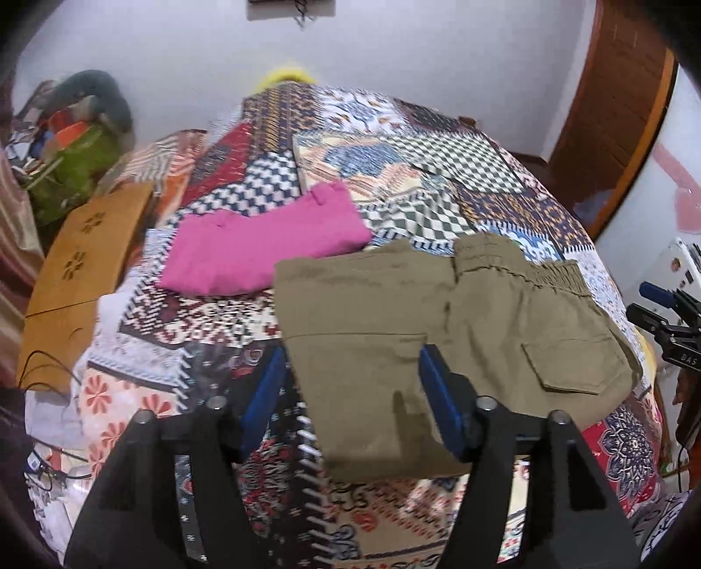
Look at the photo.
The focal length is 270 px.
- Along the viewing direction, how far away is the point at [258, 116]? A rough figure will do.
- Seen from the camera, the point at [258, 116] lies at a depth of 490 mm.
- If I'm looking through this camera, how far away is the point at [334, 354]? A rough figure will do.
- The z-distance from the camera to the point at [334, 354] is 165 mm.
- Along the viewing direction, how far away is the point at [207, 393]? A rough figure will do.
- From where the picture was taken, the point at [207, 393] is about 206 mm away.
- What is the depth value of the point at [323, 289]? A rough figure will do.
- The camera is separated from the point at [323, 289] by 193 mm.
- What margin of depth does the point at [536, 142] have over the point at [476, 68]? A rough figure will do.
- From the viewpoint, the point at [536, 142] is farther than the point at [476, 68] by approximately 533 mm.
